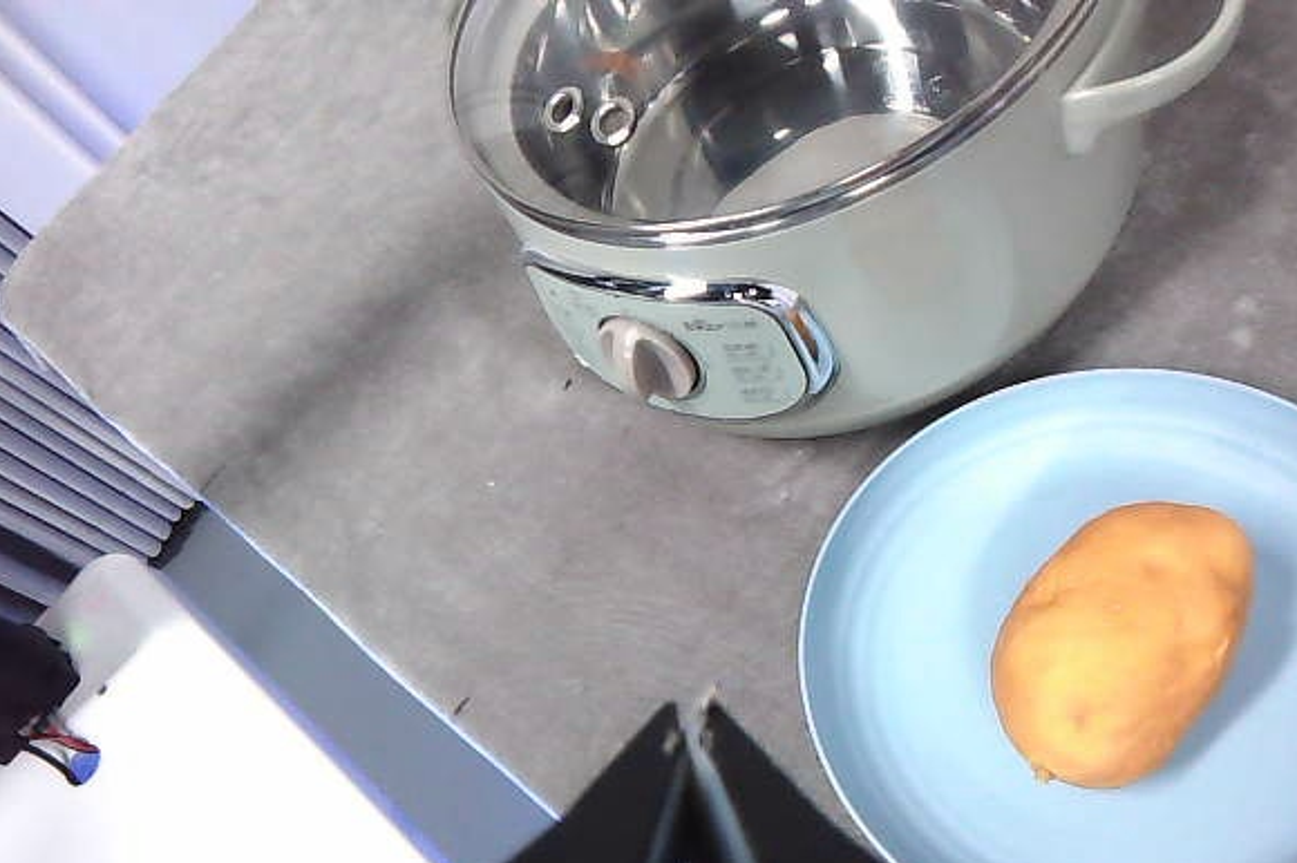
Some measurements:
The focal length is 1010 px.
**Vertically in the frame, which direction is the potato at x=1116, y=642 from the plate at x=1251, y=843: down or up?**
Up.

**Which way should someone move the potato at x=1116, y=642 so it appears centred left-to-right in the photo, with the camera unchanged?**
Left.

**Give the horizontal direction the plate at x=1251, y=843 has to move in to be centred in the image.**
Left.

